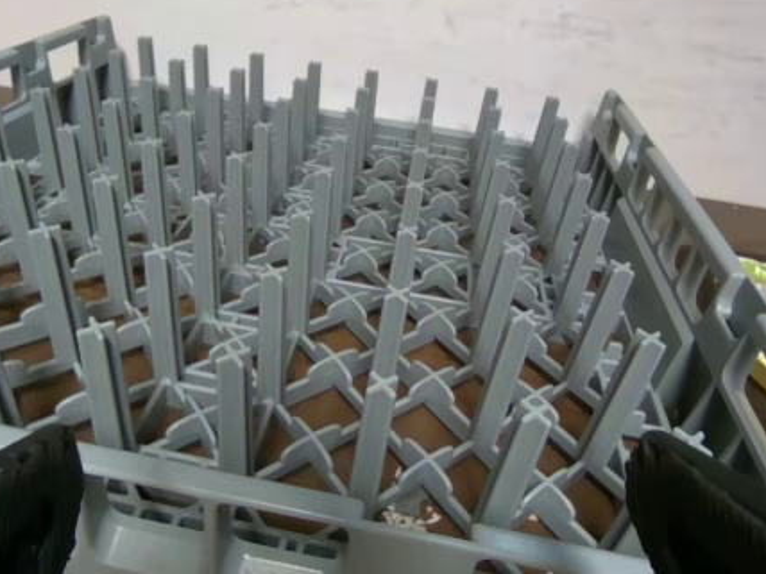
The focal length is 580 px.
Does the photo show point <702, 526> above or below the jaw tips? below
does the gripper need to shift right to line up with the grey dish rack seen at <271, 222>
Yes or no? no
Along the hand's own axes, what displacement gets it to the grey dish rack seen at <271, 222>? left: 6.4 cm, down: 10.0 cm and forward: 33.3 cm
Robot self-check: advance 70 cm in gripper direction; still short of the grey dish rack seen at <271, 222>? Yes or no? no
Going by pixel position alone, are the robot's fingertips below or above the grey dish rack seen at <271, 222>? below
